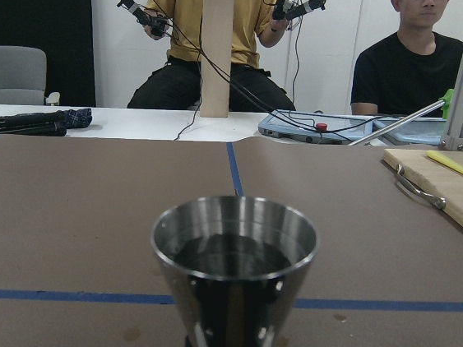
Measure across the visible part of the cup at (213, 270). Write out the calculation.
True size ≈ 4.0 cm
Endpoints: (162, 270), (307, 270)
Size in pixels = 307 - 162 = 145 px
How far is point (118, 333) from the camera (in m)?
0.256
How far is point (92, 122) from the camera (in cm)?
116.9
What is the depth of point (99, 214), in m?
0.410
